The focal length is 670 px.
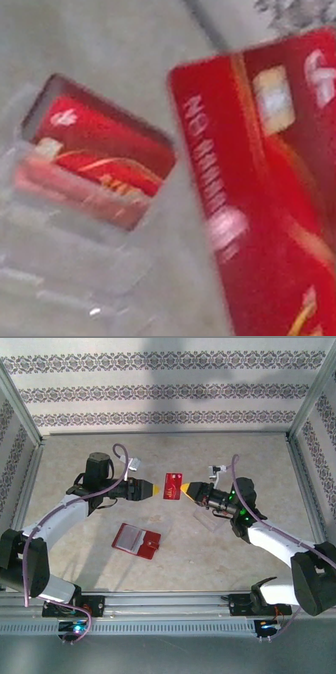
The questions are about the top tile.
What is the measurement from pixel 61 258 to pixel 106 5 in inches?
10.12

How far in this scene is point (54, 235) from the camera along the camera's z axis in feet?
1.317

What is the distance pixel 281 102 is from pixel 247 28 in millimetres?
641

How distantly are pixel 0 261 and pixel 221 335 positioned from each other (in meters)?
0.182

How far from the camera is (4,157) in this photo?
1.195 ft

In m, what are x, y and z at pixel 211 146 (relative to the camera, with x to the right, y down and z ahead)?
(0.007, -0.003, 0.110)

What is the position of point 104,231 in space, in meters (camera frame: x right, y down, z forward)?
(-0.038, 0.039, 0.407)

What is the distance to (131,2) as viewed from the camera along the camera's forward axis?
61.1 cm

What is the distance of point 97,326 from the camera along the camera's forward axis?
1.288 ft

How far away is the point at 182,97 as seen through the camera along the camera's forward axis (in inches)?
4.20

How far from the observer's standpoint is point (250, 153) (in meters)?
0.117

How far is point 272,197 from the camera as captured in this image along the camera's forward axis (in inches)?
4.73

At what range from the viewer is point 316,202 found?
130mm

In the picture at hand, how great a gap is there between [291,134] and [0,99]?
33.3 centimetres

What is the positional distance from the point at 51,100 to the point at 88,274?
0.115 metres

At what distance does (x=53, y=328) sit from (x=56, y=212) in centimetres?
6.6

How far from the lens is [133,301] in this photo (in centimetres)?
42.6

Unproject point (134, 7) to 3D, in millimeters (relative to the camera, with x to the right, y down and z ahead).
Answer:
(-27, -139, 613)
